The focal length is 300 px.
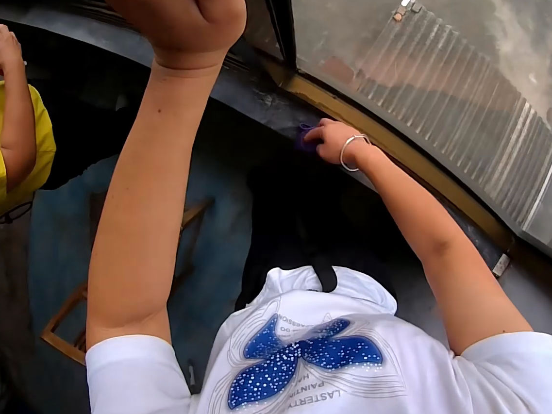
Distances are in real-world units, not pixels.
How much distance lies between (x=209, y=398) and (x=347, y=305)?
25.2 centimetres

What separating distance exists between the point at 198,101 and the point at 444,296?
30.8cm

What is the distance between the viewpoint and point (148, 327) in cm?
21.1

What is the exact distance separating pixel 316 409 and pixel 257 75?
1.904ft

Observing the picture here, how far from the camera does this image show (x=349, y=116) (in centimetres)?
56.5

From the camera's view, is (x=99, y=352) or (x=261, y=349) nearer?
(x=99, y=352)

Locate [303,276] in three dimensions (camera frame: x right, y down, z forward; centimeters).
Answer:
(4.6, 11.6, 49.4)

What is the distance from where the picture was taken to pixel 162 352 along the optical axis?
0.667ft

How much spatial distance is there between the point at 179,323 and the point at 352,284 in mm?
1353

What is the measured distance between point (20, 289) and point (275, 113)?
2394mm

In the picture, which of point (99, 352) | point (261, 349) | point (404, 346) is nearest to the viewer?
point (99, 352)

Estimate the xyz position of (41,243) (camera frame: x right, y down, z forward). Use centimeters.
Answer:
(-158.8, 20.6, 156.2)

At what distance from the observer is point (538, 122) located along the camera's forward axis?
3.977 m

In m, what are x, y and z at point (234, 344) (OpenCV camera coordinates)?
(-0.044, 0.145, 0.291)

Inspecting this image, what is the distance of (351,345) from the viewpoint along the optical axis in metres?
0.238

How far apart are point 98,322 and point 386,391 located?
0.745 ft

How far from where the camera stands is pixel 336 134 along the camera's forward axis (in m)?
0.485

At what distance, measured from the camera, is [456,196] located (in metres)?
0.576

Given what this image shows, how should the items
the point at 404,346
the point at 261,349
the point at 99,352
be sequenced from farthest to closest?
the point at 261,349, the point at 404,346, the point at 99,352

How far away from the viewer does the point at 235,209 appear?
144.3 cm

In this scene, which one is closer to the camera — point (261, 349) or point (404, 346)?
point (404, 346)

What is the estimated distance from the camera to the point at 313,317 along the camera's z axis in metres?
0.377
